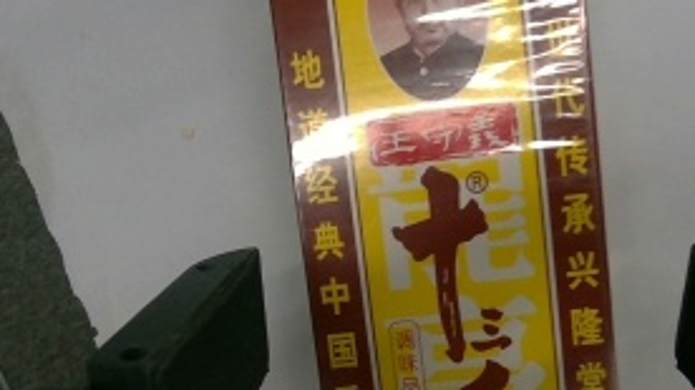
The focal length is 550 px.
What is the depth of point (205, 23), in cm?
12.8
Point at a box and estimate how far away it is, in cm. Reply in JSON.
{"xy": [431, 31], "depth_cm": 9.9}
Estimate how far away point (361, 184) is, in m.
0.102
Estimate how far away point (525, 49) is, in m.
0.098
